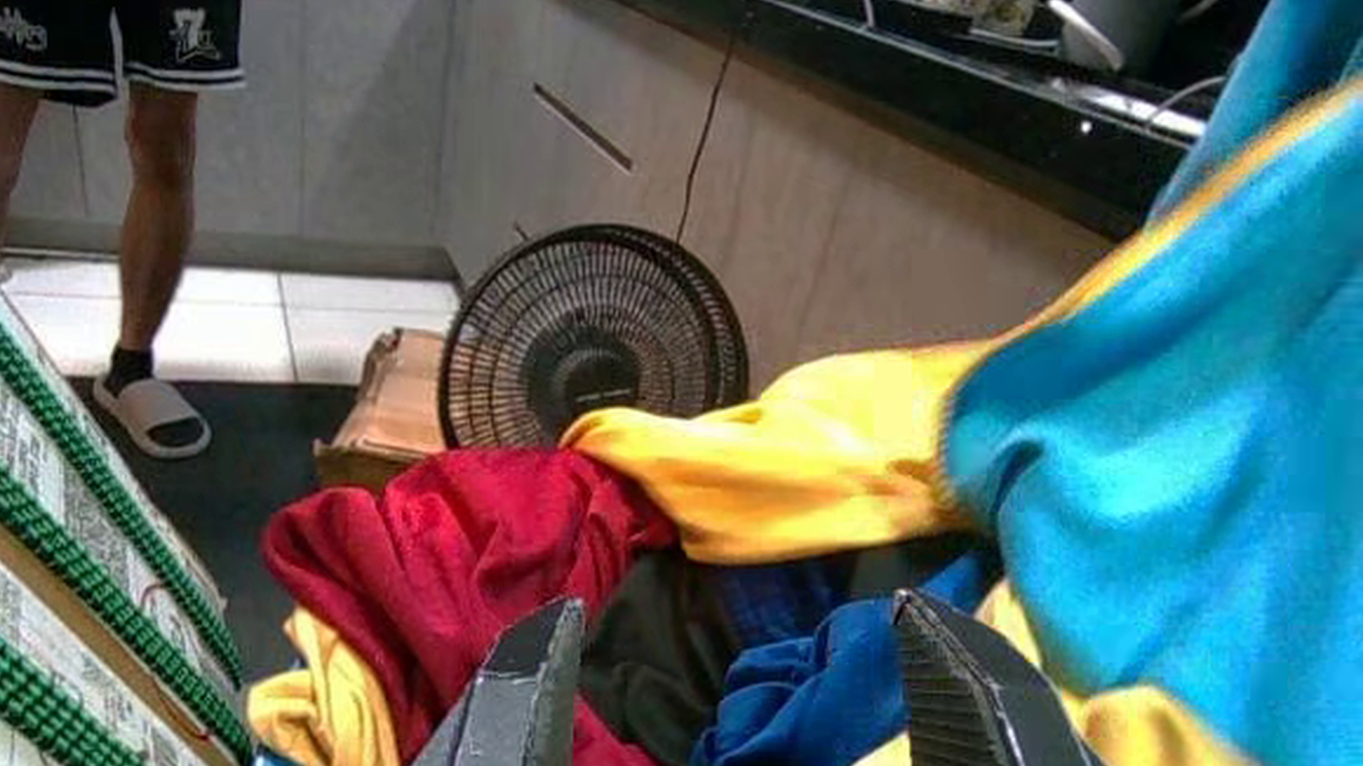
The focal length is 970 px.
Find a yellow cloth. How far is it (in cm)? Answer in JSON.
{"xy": [320, 713], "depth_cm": 26.0}
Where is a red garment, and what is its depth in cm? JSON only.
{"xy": [478, 536], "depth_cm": 33.1}
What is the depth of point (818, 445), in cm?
33.3
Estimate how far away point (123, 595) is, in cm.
24.7
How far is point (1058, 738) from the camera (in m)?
0.082
